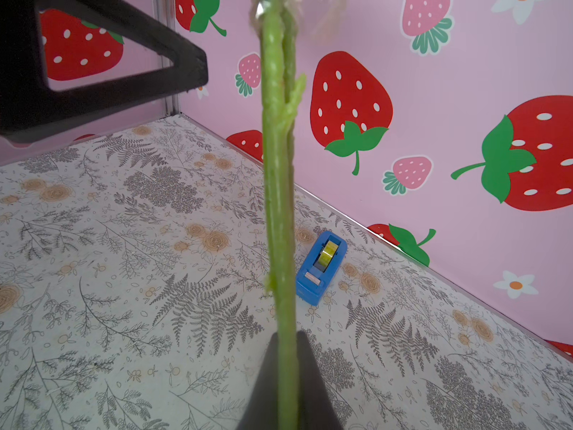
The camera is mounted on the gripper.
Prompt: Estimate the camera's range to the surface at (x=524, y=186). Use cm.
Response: ~38.9 centimeters

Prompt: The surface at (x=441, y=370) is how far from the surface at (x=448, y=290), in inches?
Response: ~6.4 inches

